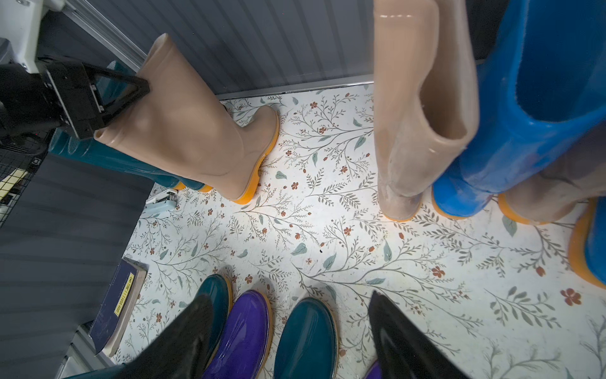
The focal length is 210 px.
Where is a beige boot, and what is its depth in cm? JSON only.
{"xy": [183, 131], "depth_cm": 32.9}
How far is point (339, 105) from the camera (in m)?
0.480
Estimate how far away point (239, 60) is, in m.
0.569
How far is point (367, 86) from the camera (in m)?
0.465
